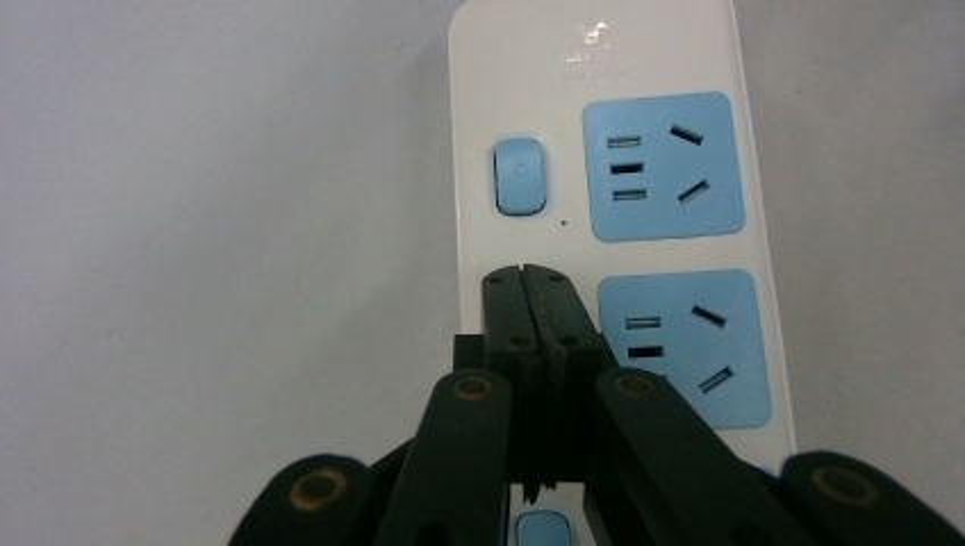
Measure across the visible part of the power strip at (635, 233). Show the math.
True size ≈ 6.7 cm
Opposite edges: (461, 242), (764, 228)
Apparent size = √((764 − 461)² + (242 − 228)²) = 303 px
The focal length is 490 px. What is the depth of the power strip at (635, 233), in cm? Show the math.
Depth = focal length × true size ÷ apparent size = 490 × 6.7 ÷ 303 = 10.8 cm
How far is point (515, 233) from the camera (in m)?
0.11
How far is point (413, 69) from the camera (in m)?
0.15
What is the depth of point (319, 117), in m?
0.15
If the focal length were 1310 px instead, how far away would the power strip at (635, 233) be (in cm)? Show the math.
Depth = focal length × true size ÷ apparent size = 1310 × 6.7 ÷ 303 = 29.0 cm
